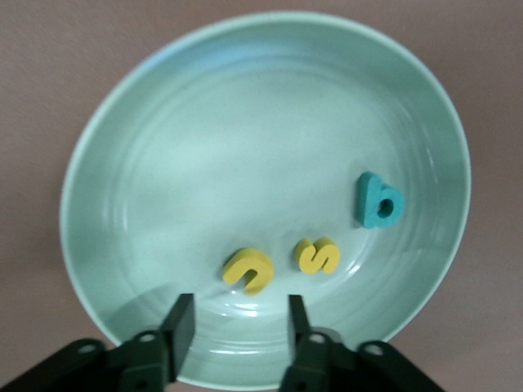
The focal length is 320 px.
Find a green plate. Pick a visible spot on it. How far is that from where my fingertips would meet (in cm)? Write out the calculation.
Where the fingertips would meet: pixel (242, 312), depth ≈ 16.4 cm
Green plate: pixel (246, 123), depth ≈ 15.0 cm
Ahead = object depth - fingertip depth = 15.0 - 16.4 = -1.4 cm
Right of the fingertips ≈ 0.3 cm
Down from the fingertips ≈ -9.5 cm
Total distance = √(ahead² + right² + down²) = √((-1.4)² + 0.3² + (-9.5)²) = 9.6 cm
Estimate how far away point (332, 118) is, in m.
0.155
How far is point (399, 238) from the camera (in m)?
0.183
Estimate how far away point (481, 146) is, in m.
0.181
